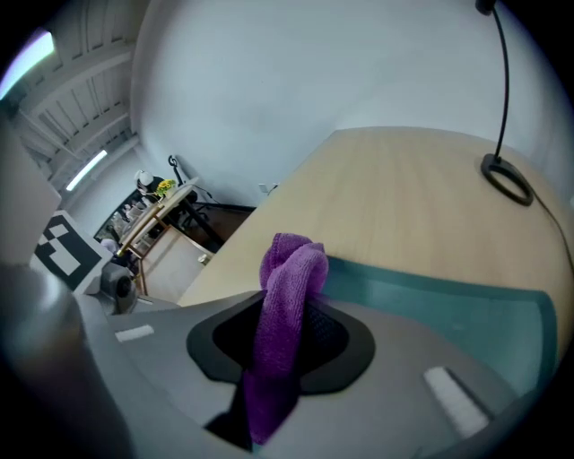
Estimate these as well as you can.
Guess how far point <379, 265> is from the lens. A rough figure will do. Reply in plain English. Point <379, 265> appears at a camera distance of 0.12 metres.
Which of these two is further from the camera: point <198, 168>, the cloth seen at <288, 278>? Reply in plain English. Of point <198, 168> and the cloth seen at <288, 278>, the more distant from the viewpoint is point <198, 168>.
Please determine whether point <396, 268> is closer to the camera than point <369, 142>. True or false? true
